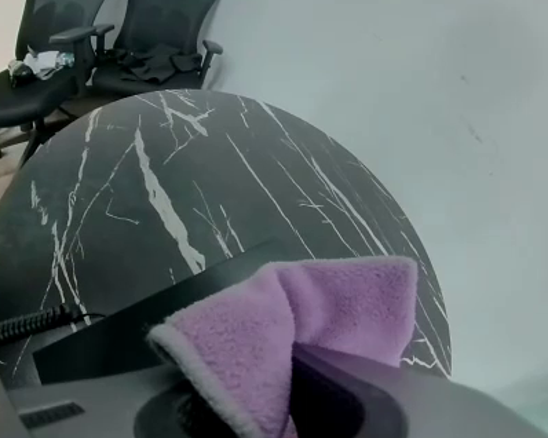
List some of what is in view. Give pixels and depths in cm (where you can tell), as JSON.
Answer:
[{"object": "cloth", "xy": [303, 314]}, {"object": "black desk phone", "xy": [138, 320], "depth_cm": 9.7}]

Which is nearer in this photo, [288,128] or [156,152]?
[156,152]

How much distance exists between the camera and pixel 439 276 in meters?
0.494

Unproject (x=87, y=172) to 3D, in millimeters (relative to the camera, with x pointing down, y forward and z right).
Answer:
(-57, 186, -205)

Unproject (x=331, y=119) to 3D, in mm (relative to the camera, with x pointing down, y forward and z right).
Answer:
(-335, 660, 188)

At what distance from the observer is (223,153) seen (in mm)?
306

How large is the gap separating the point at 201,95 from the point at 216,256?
341 mm

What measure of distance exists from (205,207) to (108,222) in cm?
10.5

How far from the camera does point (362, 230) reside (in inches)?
14.64

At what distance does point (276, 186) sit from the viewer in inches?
12.53

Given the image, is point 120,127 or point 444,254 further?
point 444,254

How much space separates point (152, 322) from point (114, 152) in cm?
22.5

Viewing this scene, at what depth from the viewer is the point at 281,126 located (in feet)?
1.477

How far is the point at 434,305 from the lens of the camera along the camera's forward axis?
1.218ft

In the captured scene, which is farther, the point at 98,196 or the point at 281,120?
the point at 281,120

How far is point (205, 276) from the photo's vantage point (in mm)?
112

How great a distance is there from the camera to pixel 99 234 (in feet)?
0.531

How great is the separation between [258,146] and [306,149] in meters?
0.129
